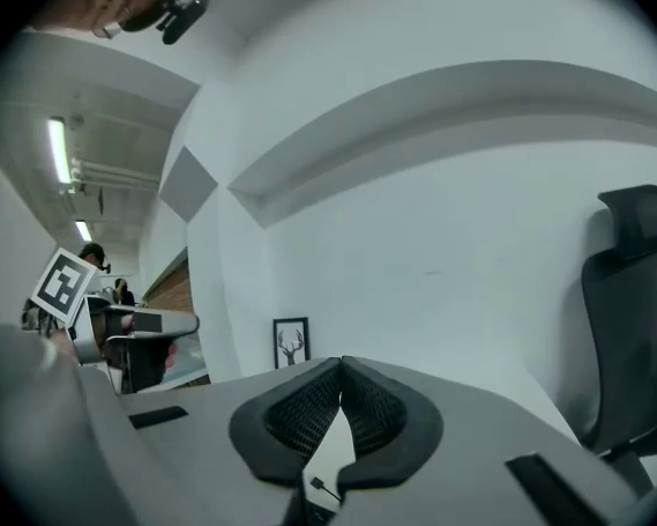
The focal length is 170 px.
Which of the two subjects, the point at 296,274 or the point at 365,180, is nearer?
the point at 365,180

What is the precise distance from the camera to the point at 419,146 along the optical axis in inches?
15.60

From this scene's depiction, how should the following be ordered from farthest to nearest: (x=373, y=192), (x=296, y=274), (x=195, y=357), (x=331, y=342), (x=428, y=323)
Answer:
(x=195, y=357)
(x=296, y=274)
(x=331, y=342)
(x=373, y=192)
(x=428, y=323)

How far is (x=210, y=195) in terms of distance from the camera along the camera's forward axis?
61.4 centimetres

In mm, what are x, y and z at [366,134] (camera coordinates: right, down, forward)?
(109, -394, 458)

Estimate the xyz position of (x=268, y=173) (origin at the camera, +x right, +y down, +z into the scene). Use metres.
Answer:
(-0.219, -0.320, 0.583)

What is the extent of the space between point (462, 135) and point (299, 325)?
2.523 feet

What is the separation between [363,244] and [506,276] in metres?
0.380

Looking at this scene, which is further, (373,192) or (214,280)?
(214,280)

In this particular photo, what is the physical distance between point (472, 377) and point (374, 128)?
2.429 ft

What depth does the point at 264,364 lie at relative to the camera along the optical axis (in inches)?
22.33

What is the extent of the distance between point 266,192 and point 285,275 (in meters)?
0.366

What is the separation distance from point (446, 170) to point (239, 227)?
694 mm

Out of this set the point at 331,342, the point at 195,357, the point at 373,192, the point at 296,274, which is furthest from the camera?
the point at 195,357

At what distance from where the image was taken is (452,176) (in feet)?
1.171

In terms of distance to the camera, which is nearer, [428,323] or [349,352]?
[428,323]

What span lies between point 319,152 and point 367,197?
22.8 cm

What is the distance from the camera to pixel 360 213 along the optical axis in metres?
0.490

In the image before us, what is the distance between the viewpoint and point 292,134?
42.7 cm

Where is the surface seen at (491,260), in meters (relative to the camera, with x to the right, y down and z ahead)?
(0.380, -0.009, 0.310)

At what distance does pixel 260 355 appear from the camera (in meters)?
0.565

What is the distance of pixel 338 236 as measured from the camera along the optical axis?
52.7 centimetres

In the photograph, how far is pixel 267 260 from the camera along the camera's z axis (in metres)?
0.690
